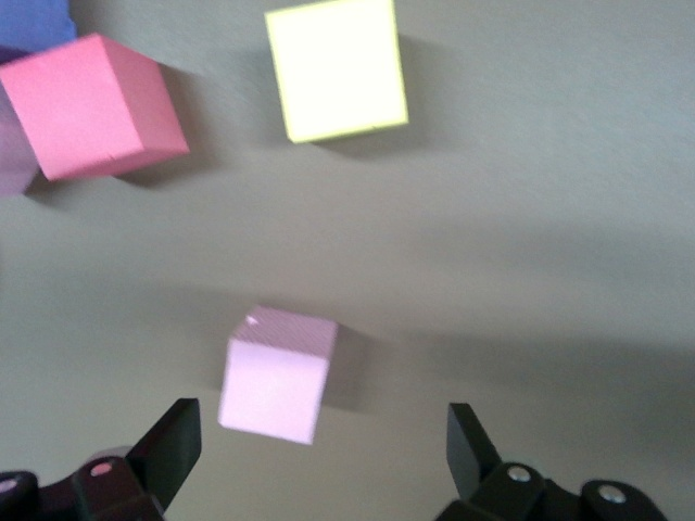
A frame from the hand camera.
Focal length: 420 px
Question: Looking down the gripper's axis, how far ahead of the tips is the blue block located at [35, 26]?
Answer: 93 mm

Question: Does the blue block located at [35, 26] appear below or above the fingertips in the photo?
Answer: above

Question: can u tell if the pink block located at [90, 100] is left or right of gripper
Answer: left

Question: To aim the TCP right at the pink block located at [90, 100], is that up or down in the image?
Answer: up

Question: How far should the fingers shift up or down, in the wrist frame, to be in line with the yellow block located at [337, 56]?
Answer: up 159 mm

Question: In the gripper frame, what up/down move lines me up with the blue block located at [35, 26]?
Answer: up 192 mm

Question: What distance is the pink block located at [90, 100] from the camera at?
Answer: 219 mm

